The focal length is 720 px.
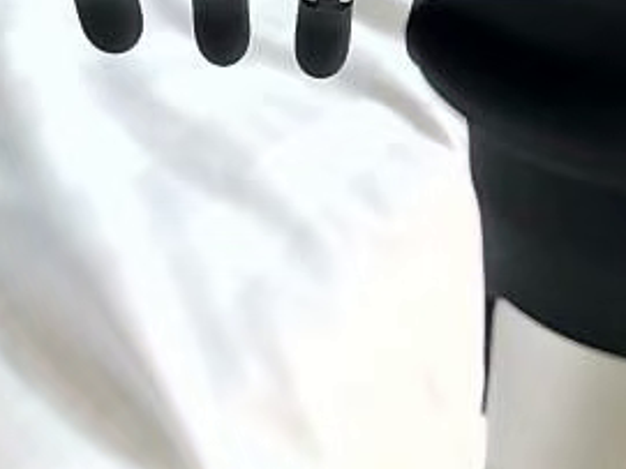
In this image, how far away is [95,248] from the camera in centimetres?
18.7

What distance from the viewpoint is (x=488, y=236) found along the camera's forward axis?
0.220 feet

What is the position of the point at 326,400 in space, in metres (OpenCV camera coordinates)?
(0.003, 0.038, 0.170)

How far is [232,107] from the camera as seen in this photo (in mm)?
258

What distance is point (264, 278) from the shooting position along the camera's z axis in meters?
0.191

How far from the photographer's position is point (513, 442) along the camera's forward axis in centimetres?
7.2

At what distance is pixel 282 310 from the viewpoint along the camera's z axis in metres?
0.183

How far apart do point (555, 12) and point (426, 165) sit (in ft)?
0.641

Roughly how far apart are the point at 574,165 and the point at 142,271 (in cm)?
14.5

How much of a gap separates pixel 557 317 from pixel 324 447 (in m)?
0.110

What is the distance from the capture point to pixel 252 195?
0.219 meters

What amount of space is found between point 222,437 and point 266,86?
0.156 meters

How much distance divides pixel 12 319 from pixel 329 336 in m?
0.074

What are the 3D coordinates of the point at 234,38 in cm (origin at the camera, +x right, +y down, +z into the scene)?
(-1.9, -4.9, 17.5)

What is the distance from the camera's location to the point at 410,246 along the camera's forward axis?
21.3 centimetres

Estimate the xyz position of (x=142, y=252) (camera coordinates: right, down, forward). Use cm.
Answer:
(-4.5, 0.5, 18.9)

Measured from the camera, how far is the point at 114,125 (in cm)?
23.2

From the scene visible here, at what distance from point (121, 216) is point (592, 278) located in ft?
0.524
